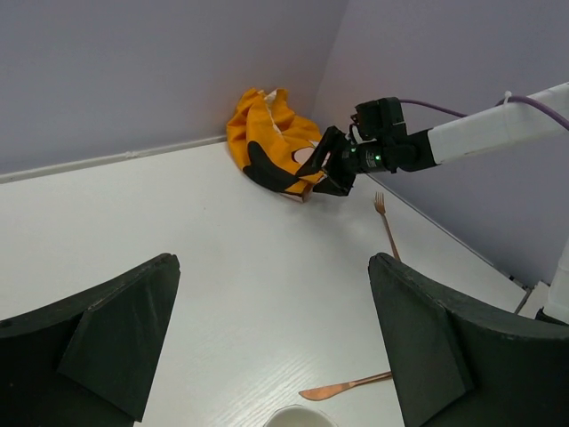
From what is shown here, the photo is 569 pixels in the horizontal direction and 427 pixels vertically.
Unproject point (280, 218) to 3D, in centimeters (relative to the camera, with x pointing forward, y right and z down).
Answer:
(68.7, -1.3, 0.0)

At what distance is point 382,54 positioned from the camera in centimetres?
84.7

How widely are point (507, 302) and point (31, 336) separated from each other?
78.6cm

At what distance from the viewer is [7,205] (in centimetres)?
53.7

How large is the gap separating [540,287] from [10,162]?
1.041m

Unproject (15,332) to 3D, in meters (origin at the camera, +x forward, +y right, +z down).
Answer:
(0.066, -0.052, 0.022)

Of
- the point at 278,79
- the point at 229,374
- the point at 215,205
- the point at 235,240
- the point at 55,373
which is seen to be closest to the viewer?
the point at 55,373

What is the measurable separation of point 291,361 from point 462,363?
42.9cm

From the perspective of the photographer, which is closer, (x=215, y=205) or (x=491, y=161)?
(x=215, y=205)

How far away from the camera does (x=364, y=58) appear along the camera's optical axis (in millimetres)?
885

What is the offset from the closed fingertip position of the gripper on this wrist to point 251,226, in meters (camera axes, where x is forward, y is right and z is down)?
(0.497, -0.061, -0.002)

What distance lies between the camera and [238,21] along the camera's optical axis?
715 millimetres

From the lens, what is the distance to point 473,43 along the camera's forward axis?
70.1cm

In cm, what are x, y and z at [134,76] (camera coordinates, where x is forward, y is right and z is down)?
(64.5, -28.5, -26.6)

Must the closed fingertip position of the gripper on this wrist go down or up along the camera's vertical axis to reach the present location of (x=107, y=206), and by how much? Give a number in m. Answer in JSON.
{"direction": "up", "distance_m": 0.036}

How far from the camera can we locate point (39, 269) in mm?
468

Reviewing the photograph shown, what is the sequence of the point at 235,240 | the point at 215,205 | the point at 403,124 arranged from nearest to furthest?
the point at 403,124, the point at 235,240, the point at 215,205

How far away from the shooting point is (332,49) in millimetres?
944

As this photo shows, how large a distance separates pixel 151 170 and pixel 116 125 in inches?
4.31

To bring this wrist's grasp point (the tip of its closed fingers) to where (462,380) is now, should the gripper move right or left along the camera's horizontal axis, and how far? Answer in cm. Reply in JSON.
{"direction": "right", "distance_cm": 4.2}

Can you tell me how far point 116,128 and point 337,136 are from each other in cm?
43.5

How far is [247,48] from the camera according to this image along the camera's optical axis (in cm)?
77.1

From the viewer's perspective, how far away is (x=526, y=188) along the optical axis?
2.328 feet

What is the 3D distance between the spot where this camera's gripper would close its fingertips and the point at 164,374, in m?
0.341

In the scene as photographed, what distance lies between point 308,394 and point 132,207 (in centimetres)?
41.6

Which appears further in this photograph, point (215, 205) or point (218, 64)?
point (218, 64)

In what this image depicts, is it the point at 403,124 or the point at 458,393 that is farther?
the point at 403,124
